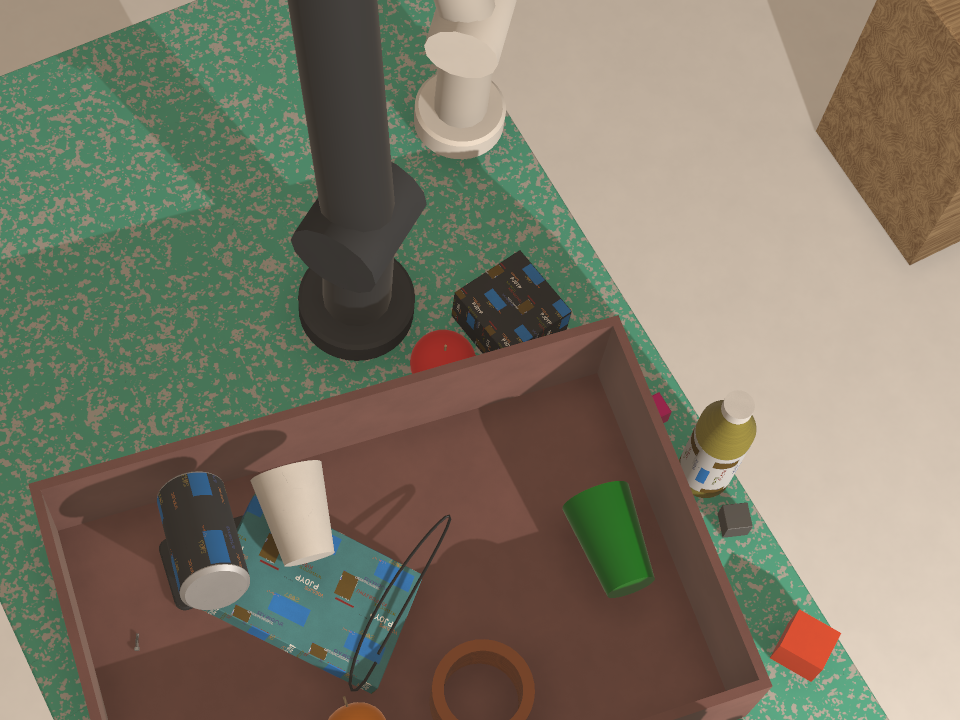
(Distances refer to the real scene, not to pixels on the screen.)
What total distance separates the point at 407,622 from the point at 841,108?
1.528 metres

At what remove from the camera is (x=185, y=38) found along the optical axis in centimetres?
205.0

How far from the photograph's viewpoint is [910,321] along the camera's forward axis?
9.687 ft

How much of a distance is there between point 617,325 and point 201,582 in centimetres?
48.8

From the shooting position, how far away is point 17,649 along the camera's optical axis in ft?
8.577

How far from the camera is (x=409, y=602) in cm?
176.6

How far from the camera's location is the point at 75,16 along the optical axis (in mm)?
3074

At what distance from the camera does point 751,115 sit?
10.157 ft

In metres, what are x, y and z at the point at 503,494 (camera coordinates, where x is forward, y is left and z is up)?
(1.847, -0.024, -0.138)

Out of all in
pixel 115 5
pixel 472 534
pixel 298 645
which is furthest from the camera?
pixel 115 5

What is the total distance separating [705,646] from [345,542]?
0.375 meters

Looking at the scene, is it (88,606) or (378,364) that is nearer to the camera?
(88,606)

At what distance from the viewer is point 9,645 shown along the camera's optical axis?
2.616 m

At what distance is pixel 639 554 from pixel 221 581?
0.412 m

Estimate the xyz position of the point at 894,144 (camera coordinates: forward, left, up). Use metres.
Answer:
(2.874, -0.663, 0.345)

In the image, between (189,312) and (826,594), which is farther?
(826,594)

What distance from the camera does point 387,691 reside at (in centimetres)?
175.2
